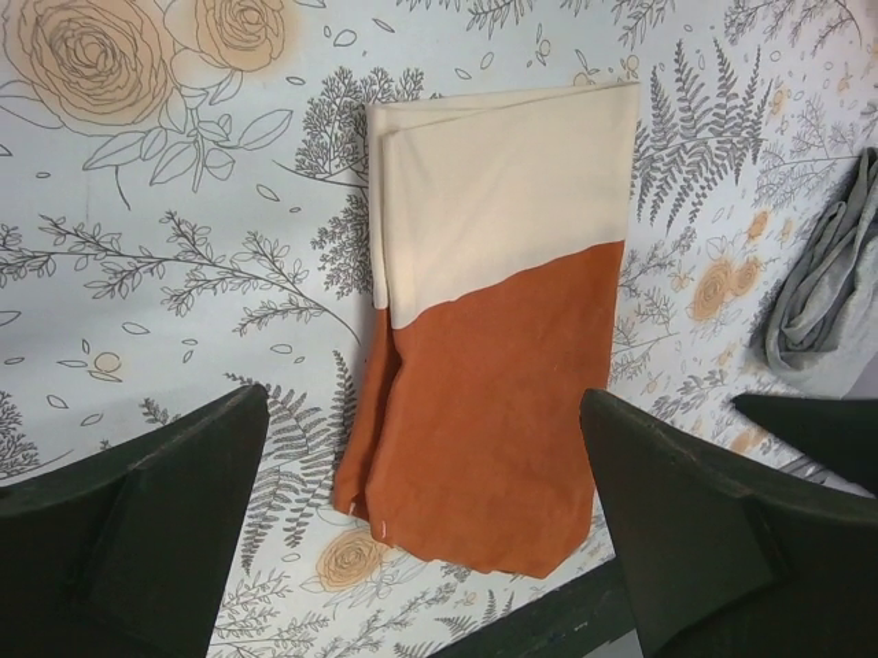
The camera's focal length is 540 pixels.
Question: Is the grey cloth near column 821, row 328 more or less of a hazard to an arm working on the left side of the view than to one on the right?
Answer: less

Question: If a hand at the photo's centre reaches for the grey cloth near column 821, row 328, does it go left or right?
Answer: right

